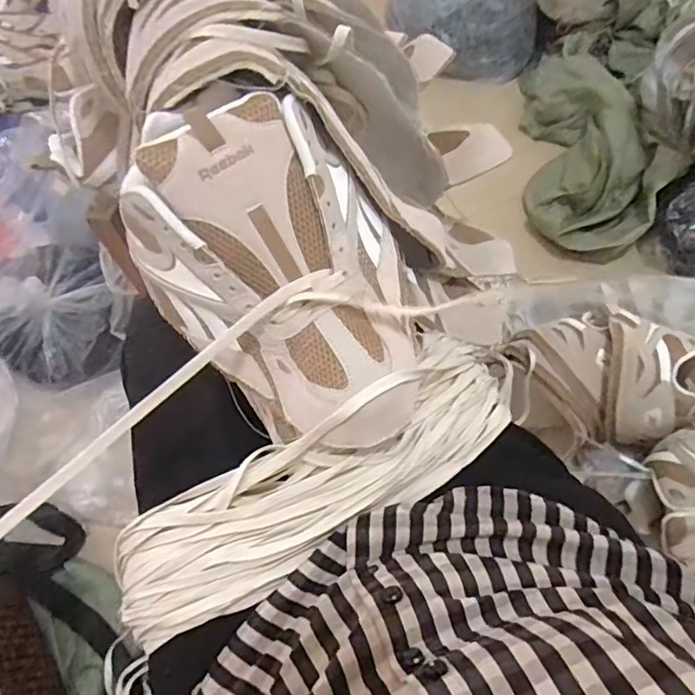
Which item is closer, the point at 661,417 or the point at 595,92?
the point at 661,417

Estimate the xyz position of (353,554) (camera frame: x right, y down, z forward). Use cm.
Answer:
(0.4, 13.1, 35.0)

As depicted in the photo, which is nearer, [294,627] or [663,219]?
[294,627]

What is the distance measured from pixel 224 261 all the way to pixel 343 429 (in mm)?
126

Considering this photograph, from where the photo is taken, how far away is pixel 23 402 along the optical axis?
88.8 cm

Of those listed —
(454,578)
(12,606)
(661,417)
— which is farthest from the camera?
(12,606)

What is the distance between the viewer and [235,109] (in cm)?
32.4

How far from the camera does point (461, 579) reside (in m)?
0.31

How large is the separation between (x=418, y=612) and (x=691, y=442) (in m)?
0.43

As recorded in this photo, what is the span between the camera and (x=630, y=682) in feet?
0.73

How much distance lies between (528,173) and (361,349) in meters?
0.91

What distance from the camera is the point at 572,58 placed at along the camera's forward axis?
3.685 ft

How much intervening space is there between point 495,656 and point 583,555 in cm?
12.5

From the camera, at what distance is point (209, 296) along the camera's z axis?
0.35m

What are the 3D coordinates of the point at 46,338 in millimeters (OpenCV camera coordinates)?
(-469, -15, 867)

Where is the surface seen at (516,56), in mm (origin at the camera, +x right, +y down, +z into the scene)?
(367, -631, 1199)

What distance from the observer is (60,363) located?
877 millimetres

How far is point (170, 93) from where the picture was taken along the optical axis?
355 millimetres

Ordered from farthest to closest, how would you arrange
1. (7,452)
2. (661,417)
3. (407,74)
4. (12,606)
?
(7,452), (12,606), (661,417), (407,74)

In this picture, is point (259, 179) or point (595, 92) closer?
point (259, 179)

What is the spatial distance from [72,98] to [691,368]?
0.69 m

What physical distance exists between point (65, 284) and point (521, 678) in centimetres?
88.6

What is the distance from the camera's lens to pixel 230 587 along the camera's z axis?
1.196ft
